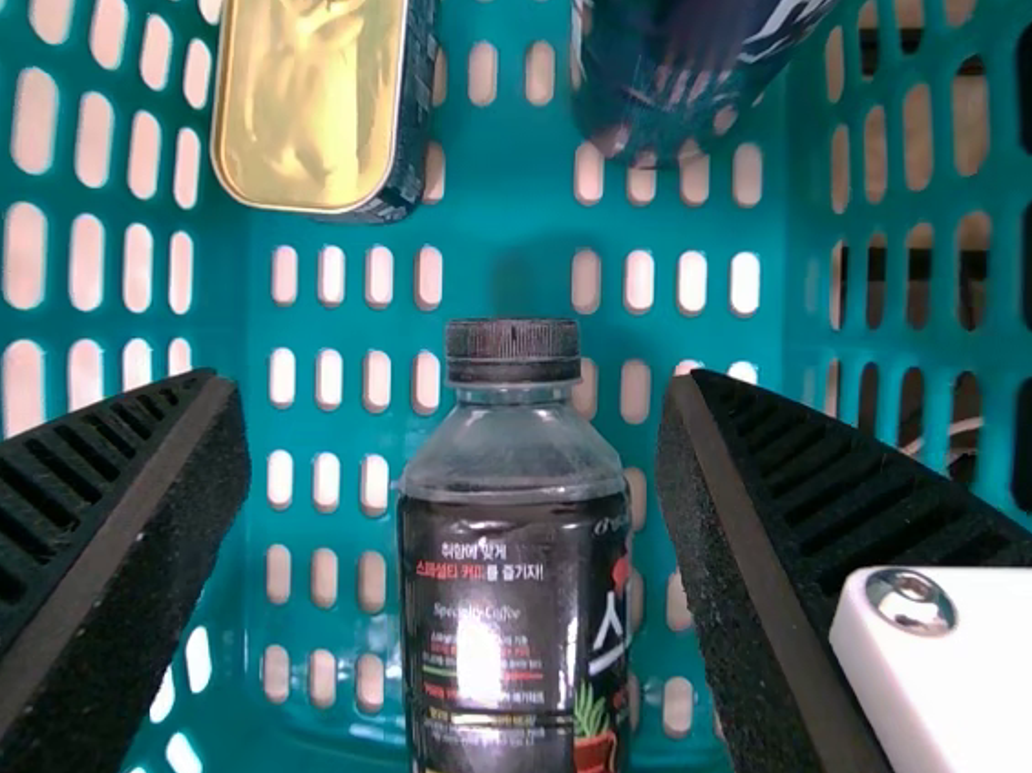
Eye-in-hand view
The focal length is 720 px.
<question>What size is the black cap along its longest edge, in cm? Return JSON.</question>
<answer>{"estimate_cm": 4}</answer>
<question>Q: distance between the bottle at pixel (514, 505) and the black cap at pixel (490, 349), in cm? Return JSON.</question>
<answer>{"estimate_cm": 4}</answer>
